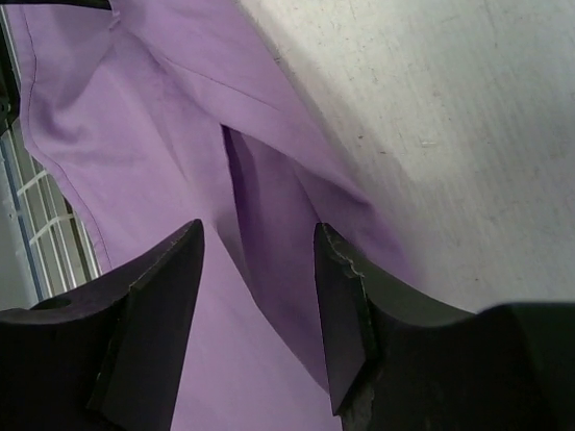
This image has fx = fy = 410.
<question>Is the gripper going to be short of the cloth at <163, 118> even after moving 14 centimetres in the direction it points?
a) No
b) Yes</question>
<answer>a) No</answer>
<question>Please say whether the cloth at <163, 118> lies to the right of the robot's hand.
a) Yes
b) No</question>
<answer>b) No</answer>
